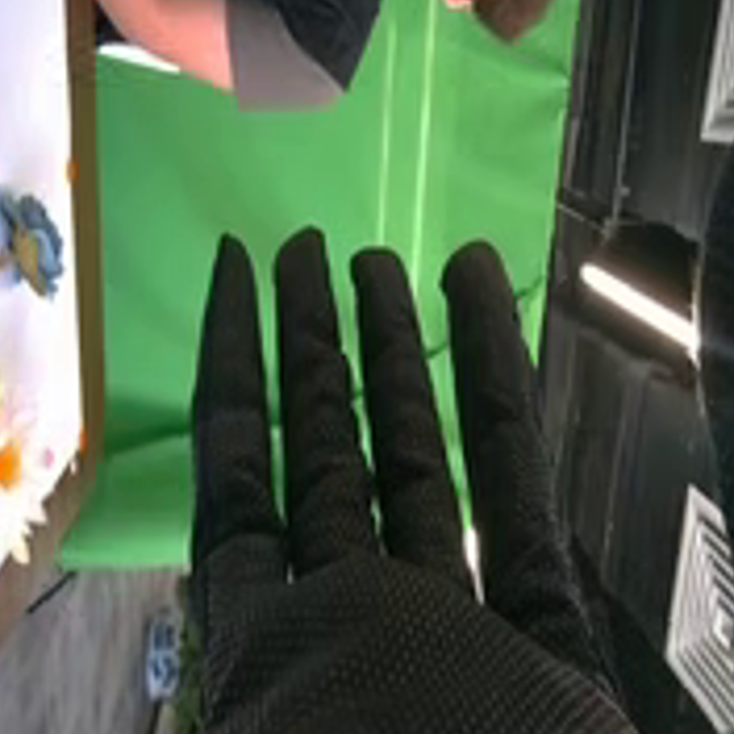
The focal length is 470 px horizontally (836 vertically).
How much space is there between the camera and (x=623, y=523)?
2.401m

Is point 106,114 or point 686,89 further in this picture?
point 686,89

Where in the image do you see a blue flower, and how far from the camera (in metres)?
(31, 243), 0.313 metres

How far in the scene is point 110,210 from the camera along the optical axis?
4.355ft

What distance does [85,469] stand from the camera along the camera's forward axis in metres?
0.445

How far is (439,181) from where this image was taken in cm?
143.1

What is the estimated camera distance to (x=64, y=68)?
1.254 ft

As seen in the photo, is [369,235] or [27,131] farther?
[369,235]

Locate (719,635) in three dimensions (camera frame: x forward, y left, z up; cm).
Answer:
(174.0, -134.2, -57.7)

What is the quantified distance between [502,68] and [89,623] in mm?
2148

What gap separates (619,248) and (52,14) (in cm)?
252.7

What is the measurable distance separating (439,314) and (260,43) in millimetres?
880

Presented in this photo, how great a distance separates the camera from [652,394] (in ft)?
7.099

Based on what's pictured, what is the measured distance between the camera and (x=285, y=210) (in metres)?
1.387

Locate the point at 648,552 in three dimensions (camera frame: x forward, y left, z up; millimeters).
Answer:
(2241, -1372, -509)

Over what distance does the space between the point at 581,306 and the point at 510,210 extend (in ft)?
4.517

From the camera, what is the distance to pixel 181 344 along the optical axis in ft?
4.637

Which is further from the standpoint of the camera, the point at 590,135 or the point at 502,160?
the point at 590,135
